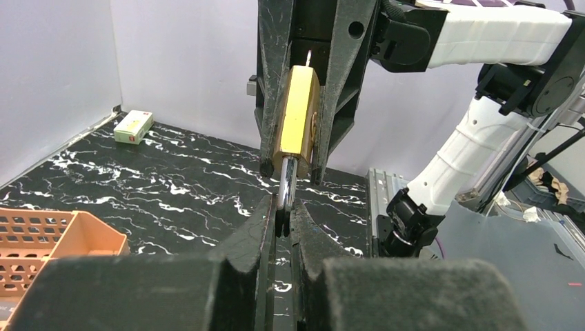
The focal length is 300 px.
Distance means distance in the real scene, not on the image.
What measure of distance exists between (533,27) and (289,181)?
0.37 meters

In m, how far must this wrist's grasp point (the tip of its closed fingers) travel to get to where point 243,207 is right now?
0.49

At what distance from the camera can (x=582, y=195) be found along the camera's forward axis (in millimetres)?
2331

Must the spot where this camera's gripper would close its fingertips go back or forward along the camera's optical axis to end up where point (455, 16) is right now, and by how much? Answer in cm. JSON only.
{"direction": "forward", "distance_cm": 13.2}

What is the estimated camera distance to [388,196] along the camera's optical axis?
749 mm

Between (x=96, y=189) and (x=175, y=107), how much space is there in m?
0.34

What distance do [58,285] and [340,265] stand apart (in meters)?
0.03

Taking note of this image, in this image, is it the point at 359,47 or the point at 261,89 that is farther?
the point at 261,89

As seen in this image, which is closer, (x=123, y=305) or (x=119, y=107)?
(x=123, y=305)

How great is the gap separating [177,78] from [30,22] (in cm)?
30.7

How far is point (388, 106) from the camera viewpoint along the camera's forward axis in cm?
73.5

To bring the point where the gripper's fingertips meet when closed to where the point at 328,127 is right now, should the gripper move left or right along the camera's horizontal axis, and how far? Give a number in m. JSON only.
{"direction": "right", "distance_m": 0.022}

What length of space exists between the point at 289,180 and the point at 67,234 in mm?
420

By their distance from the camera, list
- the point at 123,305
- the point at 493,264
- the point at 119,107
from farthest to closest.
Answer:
1. the point at 119,107
2. the point at 493,264
3. the point at 123,305

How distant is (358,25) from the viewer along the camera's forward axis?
0.15 meters

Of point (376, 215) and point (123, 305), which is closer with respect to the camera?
point (123, 305)

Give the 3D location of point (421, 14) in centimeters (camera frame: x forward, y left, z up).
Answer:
(26.2, -12.0, 13.6)

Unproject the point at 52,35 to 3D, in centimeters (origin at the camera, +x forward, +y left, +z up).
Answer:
(60.5, 48.2, 27.3)

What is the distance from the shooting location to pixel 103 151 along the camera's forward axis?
2.264 feet

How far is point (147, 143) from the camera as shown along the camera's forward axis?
2.447 ft

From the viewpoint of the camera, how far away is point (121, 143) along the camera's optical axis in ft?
2.39

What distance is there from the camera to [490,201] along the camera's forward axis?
77.3 centimetres

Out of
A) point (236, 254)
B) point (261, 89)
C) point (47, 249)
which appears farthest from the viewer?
point (47, 249)

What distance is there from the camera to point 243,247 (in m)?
0.08

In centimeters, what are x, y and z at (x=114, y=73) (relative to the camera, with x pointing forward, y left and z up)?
(80.8, 47.3, 26.0)

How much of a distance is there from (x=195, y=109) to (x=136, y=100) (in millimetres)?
185

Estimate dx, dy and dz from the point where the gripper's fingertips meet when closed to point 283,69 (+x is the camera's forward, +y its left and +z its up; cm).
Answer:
(0.3, -0.1, 6.8)
